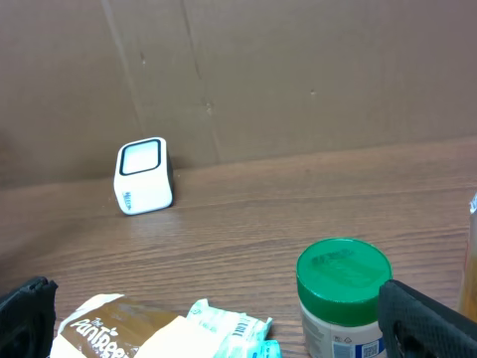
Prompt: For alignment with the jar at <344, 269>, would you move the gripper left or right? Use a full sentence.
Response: With the gripper as reference, the jar at <344, 269> sits to the right.

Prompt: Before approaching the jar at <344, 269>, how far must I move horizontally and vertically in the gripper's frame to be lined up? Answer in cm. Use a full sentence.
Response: The in-plane displacement from the gripper axis to the jar at <344, 269> amounts to 8.4 centimeters to the right and 8.2 centimeters down.

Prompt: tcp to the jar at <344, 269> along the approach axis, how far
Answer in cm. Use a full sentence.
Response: The approach-axis offset between the TCP and the jar at <344, 269> is 10.8 centimeters.

